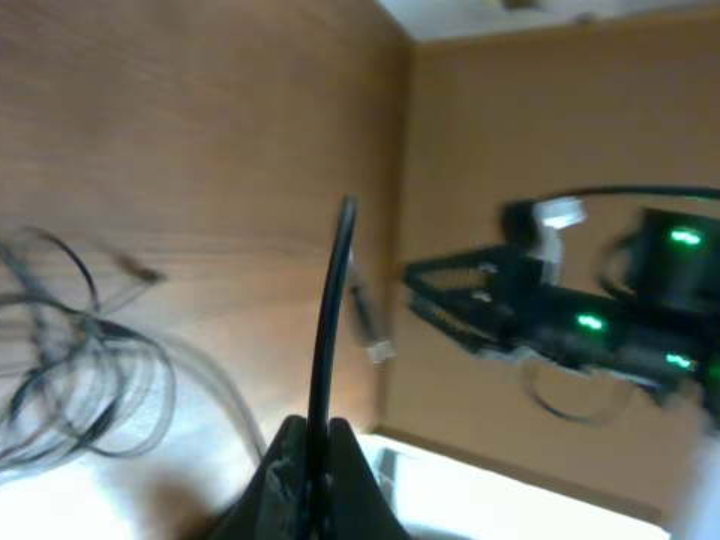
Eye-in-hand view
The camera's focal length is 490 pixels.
1. What is the distance between the camera and the point at x=197, y=114?
[A] 46.4 cm
[B] 6.6 cm
[C] 24.2 cm
[D] 12.6 cm
[A]
2. Need depth of the point at x=519, y=132 from the camera.
[A] 43.7 cm
[B] 92.5 cm
[B]
3. Depth reading at the point at x=719, y=396?
[A] 61.1 cm
[B] 32.8 cm
[B]
4. If you measured straight from the point at x=657, y=225 to the point at x=519, y=132 with a ruler, what would you get?
[A] 36.5 cm
[B] 63.0 cm
[C] 21.1 cm
[D] 12.3 cm
[B]
